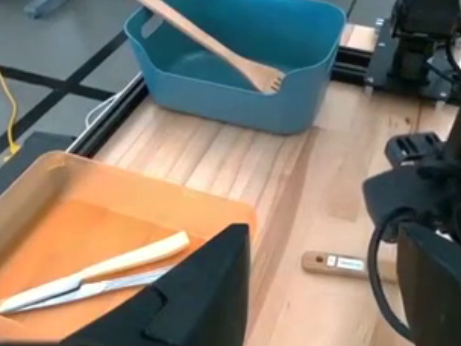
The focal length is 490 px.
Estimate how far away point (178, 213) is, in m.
0.53
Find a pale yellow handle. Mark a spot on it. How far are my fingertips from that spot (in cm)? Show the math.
Where the fingertips would meet: at (327, 249), depth: about 11.0 cm
Pale yellow handle: at (161, 249), depth: about 50.9 cm
Ahead = object depth - fingertip depth = 50.9 - 11.0 = 39.9 cm
Right of the fingertips: about -13.5 cm
Down from the fingertips: about 7.0 cm
Distance = sqrt(ahead^2 + right^2 + down^2) = sqrt(39.9^2 + (-13.5)^2 + 7.0^2) = 42.7 cm
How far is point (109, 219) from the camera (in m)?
0.56
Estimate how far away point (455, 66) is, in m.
0.73
